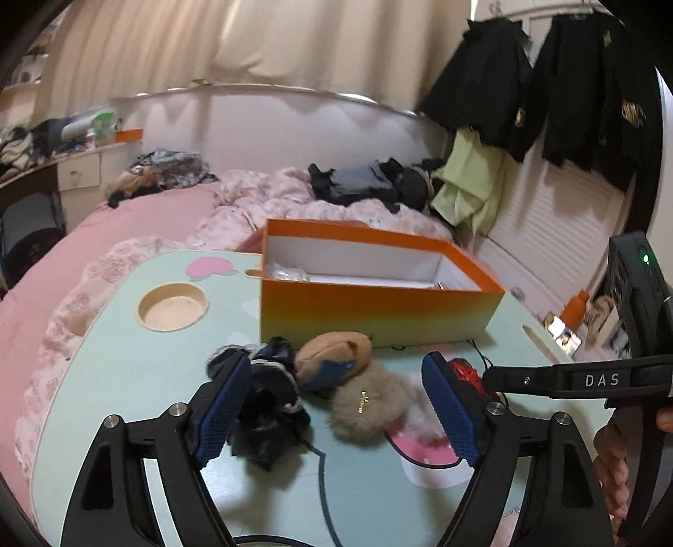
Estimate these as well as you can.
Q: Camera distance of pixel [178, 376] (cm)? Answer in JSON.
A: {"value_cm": 14.5}
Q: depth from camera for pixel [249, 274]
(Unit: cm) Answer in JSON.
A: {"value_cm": 27.1}
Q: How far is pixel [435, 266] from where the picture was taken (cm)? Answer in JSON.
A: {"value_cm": 31.9}
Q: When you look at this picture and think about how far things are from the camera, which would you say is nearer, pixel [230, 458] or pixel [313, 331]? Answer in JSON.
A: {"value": "pixel [230, 458]"}
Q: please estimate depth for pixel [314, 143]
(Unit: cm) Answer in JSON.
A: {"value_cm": 111.7}
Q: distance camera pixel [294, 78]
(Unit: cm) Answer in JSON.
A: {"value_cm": 90.8}
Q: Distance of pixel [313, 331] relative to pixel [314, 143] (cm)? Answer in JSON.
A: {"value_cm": 117.6}
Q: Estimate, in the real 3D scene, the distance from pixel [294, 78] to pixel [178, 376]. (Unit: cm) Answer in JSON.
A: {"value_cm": 127.6}
